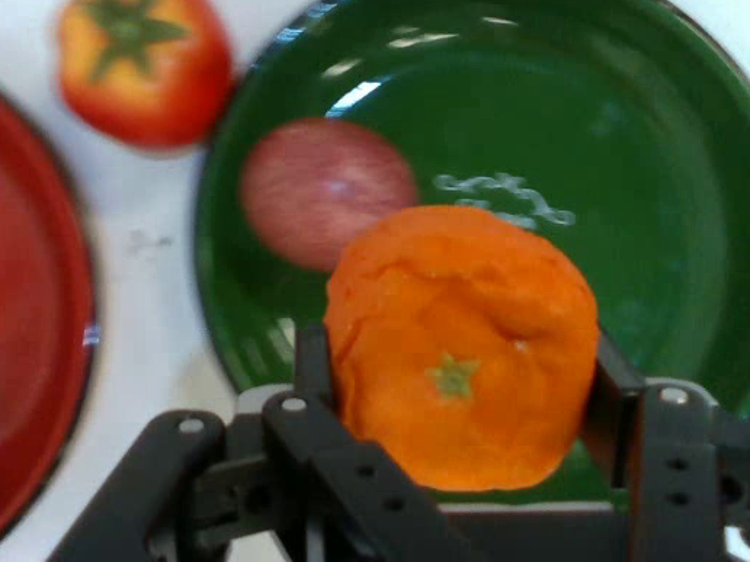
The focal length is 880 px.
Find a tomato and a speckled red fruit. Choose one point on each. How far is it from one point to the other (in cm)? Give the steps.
Tomato: pixel (144, 47), depth ≈ 32.8 cm
Speckled red fruit: pixel (321, 177), depth ≈ 31.5 cm
Difference across the image ≈ 8.2 cm
Depth difference = 32.8 - 31.5 = 1.3 cm
Total distance = √(difference across the image² + depth difference²) = √(8.2² + 1.3²) = 8.3 cm
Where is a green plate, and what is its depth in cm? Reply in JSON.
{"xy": [548, 96], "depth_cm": 36.1}
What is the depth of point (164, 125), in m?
0.339
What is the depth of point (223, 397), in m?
0.371
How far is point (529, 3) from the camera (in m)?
0.353
